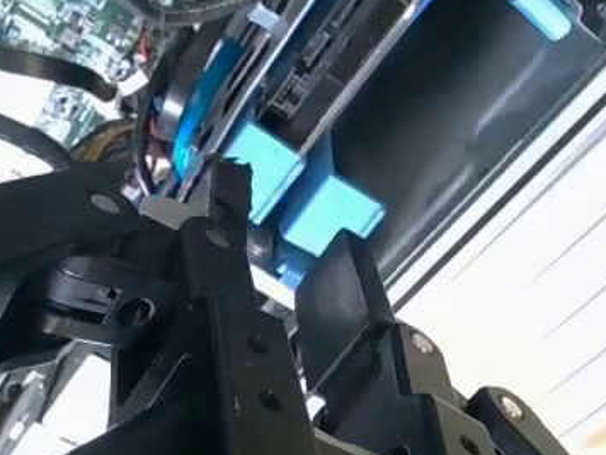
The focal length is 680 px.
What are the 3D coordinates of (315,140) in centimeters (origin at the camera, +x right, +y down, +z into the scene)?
(0.4, -2.7, 21.4)

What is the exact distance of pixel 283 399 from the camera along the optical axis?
0.08 meters

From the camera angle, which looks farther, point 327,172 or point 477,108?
point 477,108

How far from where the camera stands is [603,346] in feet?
1.43

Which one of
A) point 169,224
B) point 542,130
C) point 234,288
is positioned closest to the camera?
point 234,288

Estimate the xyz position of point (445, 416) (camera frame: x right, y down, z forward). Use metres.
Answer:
(0.020, 0.026, 0.094)

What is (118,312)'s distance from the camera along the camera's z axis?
0.344 feet

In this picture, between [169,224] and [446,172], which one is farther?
[446,172]

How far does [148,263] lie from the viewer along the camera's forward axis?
0.11 metres

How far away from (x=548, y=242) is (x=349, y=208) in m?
0.23

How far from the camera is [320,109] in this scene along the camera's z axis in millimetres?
197

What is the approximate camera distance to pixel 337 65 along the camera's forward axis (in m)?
0.19

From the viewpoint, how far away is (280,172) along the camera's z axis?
0.20 metres

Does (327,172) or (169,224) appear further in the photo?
(327,172)

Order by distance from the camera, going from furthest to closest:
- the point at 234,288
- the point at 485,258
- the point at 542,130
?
the point at 485,258 → the point at 542,130 → the point at 234,288

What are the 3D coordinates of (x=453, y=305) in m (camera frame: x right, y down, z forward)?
(0.092, 0.049, 0.421)

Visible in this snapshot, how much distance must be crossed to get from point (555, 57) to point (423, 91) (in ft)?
0.23

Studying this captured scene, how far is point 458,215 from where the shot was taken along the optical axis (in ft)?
0.65

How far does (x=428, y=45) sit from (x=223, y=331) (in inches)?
9.13

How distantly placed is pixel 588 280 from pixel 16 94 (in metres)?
0.34

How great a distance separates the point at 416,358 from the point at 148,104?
179mm

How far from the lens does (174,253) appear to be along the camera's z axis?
0.368 feet

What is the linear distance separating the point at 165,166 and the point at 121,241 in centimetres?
15.9
